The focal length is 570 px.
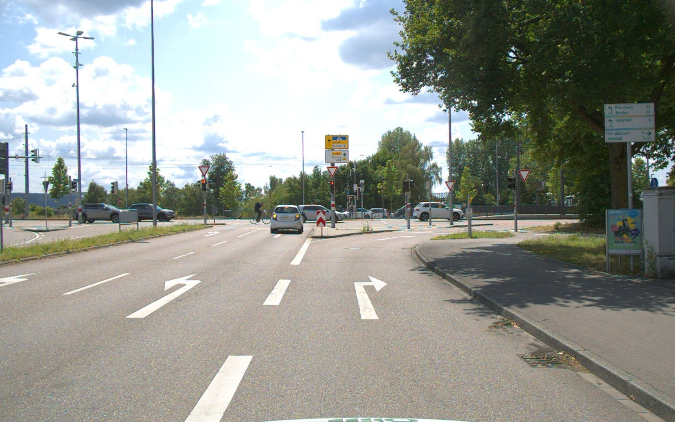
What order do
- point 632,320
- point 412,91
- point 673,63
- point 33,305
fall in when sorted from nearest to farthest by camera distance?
point 632,320
point 33,305
point 673,63
point 412,91

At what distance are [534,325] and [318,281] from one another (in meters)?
5.10

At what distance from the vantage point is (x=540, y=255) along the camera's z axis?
1472 cm

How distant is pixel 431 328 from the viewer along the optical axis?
7.15 m

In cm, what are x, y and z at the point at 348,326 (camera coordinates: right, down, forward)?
(7, 145, 725)

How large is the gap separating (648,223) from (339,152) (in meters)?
30.1

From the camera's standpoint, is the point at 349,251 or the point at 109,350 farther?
the point at 349,251

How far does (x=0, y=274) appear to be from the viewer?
39.4 ft

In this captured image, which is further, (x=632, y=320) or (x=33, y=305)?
(x=33, y=305)

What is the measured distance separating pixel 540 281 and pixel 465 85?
18.7 ft

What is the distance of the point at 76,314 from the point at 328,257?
977 cm

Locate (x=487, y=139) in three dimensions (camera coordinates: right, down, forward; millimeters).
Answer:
(5429, -2441, 21397)

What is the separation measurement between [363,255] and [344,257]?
1.08 metres

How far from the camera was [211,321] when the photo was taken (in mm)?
7373

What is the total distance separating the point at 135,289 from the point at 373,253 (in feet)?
30.8

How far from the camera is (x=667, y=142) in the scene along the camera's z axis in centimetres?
3699

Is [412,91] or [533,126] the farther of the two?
[533,126]

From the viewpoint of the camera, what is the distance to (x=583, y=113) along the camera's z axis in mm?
15801

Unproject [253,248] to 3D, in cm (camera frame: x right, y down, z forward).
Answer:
(-315, 137, 1994)

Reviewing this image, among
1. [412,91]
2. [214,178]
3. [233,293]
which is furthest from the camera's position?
[214,178]

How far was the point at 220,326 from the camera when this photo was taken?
7.17 meters

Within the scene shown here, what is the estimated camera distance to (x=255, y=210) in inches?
1766

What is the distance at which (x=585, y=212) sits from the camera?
34.4m
